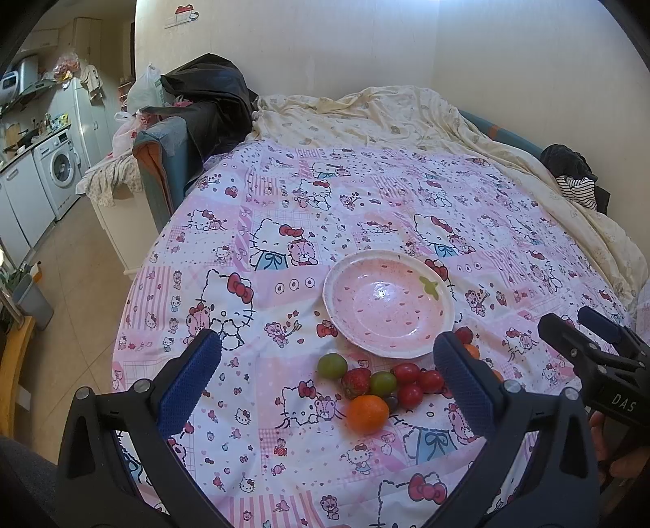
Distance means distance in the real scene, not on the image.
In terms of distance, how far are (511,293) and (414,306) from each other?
0.676 ft

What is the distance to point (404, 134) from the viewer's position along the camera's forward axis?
1121 millimetres

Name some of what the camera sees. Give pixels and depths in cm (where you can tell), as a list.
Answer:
- tiled floor (68, 284)
- bedspread (365, 210): 54.1 cm
- pink strawberry-pattern plate (443, 321): 32.9 cm
- cream quilt (386, 113): 121.7 cm

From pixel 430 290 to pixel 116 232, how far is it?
3.224ft

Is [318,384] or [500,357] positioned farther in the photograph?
[500,357]

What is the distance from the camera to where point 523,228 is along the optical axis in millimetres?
538

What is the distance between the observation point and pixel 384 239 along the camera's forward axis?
460 millimetres

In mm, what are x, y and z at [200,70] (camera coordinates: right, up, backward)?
(-604, 910, -819)

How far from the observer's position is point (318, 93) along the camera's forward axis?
1.352 meters

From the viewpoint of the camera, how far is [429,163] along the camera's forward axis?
811 millimetres

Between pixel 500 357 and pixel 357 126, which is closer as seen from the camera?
pixel 500 357

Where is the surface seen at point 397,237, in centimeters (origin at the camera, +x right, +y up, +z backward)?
(13.8, 4.6, -47.4)

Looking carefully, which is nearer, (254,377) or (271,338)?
(254,377)

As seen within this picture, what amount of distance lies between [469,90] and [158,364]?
184.2cm

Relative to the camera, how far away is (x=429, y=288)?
15.12 inches

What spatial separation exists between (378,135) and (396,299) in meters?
0.967

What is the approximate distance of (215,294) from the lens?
0.324 m

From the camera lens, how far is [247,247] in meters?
0.407
